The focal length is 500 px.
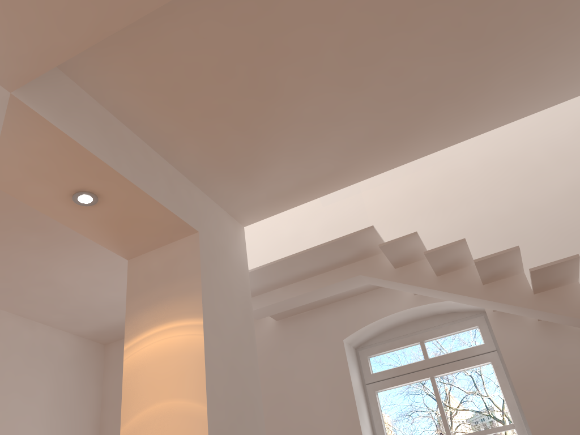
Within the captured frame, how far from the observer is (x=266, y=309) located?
4564 millimetres

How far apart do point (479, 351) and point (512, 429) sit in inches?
26.2

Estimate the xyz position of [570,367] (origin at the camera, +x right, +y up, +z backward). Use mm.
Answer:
(2151, -1153, -3851)

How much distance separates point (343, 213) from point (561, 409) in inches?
104

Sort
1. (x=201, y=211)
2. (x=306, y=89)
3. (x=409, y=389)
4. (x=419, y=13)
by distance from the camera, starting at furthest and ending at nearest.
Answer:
1. (x=409, y=389)
2. (x=201, y=211)
3. (x=306, y=89)
4. (x=419, y=13)

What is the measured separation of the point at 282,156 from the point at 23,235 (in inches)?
85.4

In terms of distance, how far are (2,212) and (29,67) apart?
1840 millimetres

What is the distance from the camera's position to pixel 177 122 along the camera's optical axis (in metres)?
3.18

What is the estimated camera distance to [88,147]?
2733mm

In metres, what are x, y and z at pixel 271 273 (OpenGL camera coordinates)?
(-0.16, -0.48, -4.28)

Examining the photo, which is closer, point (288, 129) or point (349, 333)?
point (288, 129)

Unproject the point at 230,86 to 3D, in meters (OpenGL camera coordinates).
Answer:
(-0.36, 0.78, -3.00)

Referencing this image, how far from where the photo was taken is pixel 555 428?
3718 mm

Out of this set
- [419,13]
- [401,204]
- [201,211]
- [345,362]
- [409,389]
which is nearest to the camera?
[419,13]

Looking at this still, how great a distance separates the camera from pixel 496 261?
344cm

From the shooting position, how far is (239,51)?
281cm

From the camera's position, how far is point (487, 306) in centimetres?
381

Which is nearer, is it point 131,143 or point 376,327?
point 131,143

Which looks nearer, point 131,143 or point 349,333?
point 131,143

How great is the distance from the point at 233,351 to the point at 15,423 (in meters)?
2.70

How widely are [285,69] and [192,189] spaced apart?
120 centimetres

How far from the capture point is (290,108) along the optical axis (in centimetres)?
322

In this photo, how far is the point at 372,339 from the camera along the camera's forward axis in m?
4.99
